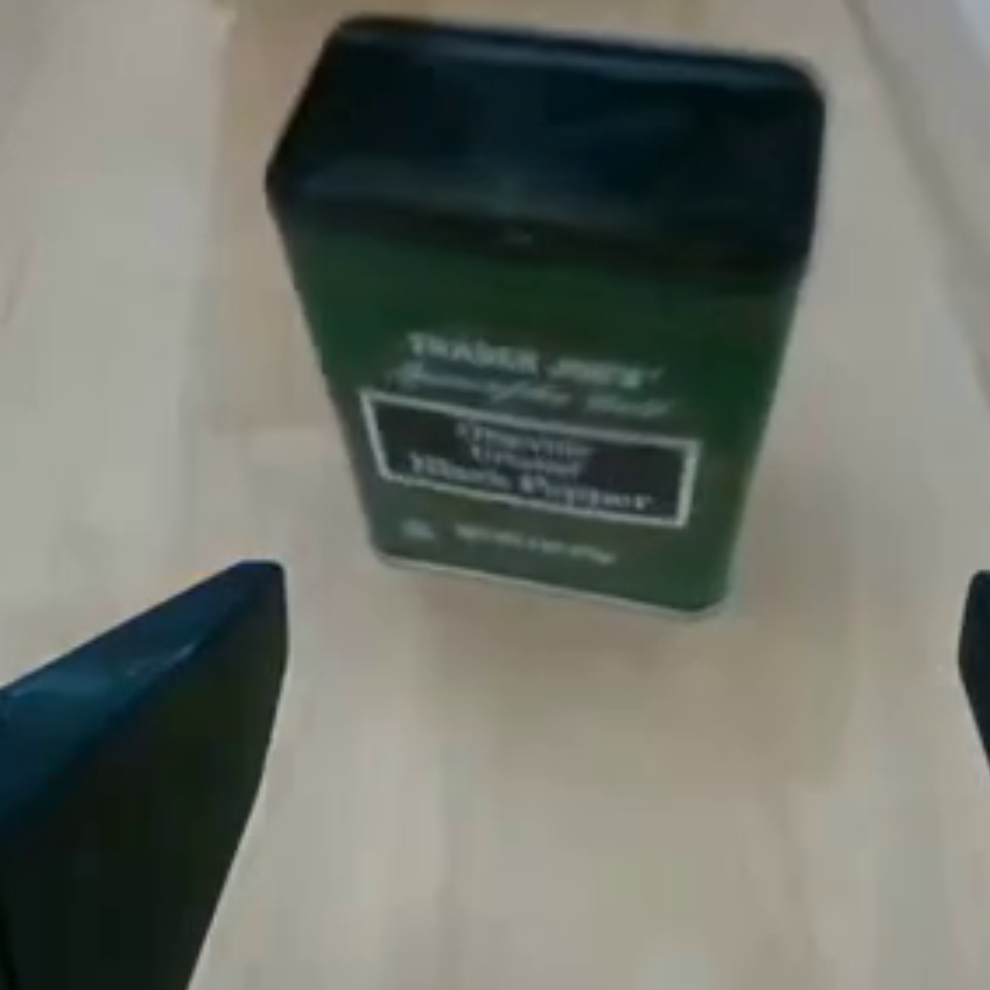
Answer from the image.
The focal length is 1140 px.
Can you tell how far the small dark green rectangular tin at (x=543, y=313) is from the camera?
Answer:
12.2cm
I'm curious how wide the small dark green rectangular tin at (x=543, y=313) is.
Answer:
5.5cm
